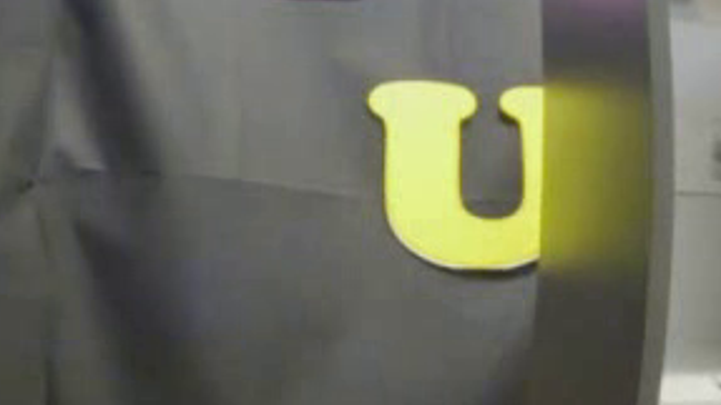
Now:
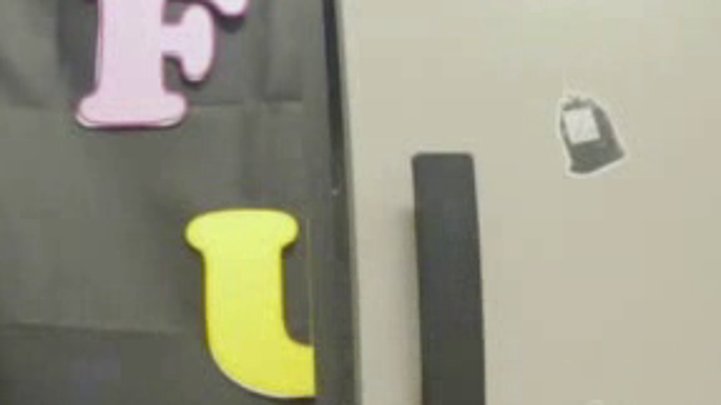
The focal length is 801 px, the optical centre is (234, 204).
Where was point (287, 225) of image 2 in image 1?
[466, 100]
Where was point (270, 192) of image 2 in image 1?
[449, 67]
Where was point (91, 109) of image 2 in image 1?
out of view
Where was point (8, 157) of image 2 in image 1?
[194, 15]
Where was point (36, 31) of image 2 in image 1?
out of view
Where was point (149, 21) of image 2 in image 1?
out of view
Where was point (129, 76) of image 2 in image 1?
out of view
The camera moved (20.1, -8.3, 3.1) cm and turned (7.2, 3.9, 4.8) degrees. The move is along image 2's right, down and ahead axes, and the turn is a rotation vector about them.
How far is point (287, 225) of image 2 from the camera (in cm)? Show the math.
In image 1: (466, 100)
Lens distortion: too large to triangulate
Estimated depth ≈ 127.0 cm
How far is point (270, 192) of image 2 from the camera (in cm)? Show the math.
In image 1: (449, 67)
Lens distortion: too large to triangulate
Estimated depth ≈ 128.3 cm
